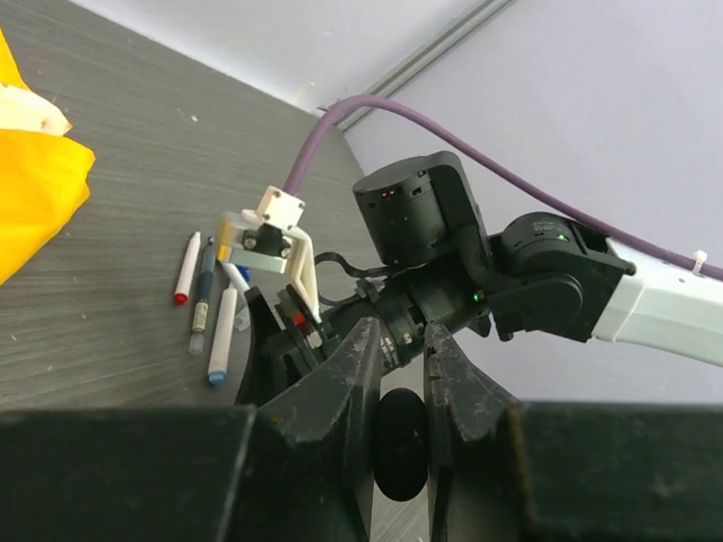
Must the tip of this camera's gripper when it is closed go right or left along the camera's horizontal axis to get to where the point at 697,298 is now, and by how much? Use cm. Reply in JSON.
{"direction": "right", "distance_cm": 19.1}

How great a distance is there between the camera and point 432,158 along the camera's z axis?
0.290 metres

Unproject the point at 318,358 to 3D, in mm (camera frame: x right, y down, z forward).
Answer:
(-23, 48, 272)

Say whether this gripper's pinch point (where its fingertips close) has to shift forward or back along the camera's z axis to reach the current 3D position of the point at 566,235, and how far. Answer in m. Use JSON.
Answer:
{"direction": "forward", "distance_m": 0.144}

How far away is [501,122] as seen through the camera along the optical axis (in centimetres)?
80.5

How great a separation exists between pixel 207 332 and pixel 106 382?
0.094 metres

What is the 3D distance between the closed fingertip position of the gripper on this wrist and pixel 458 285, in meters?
0.168

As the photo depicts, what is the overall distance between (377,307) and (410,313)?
2.1cm

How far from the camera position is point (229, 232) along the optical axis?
26.2 cm

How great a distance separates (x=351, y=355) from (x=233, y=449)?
0.257ft

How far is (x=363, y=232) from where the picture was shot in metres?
0.752

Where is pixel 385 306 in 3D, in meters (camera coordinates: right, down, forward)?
(0.016, 0.022, 0.305)

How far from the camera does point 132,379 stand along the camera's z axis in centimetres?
33.2

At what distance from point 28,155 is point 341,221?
1.468 feet

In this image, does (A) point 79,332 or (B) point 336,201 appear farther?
(B) point 336,201

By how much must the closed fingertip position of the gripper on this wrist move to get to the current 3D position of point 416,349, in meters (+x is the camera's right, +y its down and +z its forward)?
(0.024, 0.031, 0.160)

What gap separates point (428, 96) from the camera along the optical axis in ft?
2.838

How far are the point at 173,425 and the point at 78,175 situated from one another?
1.052ft

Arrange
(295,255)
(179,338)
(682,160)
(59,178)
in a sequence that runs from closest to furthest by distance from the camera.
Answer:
(295,255) < (59,178) < (179,338) < (682,160)

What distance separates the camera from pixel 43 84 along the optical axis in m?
0.409

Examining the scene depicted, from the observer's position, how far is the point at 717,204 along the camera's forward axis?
2.157ft

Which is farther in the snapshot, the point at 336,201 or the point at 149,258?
the point at 336,201

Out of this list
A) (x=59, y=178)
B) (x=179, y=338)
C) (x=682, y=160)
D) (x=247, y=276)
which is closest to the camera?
(x=59, y=178)

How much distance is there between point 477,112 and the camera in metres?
0.824

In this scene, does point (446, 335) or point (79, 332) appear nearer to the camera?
point (446, 335)

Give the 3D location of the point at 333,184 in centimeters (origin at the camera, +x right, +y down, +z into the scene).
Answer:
(-4.0, -13.2, 75.7)

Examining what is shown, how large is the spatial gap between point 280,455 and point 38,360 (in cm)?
30.7
